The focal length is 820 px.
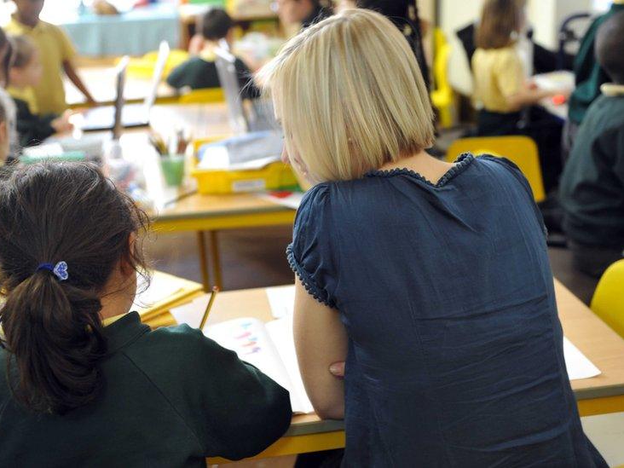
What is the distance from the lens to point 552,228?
11.6 feet

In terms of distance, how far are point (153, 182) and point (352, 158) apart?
5.38 ft

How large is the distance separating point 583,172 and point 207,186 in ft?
3.93

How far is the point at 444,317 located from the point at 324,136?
0.31 m

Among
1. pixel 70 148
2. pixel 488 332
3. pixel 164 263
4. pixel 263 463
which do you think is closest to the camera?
pixel 488 332

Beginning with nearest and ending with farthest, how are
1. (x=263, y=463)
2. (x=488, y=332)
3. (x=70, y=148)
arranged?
1. (x=488, y=332)
2. (x=263, y=463)
3. (x=70, y=148)

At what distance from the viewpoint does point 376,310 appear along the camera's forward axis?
114 cm

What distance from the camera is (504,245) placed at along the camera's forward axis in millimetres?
1153

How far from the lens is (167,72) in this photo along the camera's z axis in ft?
15.2

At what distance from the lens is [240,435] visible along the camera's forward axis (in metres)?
1.22

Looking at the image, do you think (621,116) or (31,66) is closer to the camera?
(621,116)

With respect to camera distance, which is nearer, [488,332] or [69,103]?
[488,332]

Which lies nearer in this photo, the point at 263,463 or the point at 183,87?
the point at 263,463

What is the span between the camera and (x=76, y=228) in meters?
1.11

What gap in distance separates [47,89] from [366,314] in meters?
2.80

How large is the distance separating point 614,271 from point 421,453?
820 millimetres

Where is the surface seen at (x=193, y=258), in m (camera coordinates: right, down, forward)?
(-0.58, 0.12, 4.01)

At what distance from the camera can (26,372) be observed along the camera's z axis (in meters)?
1.07

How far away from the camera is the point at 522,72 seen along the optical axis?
3.75 meters

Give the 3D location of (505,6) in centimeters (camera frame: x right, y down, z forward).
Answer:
(87, -103, 370)

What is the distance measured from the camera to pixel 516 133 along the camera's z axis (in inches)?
150

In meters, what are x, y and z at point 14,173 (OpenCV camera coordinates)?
(-0.42, -0.09, 1.17)

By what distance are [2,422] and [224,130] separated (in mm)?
2331
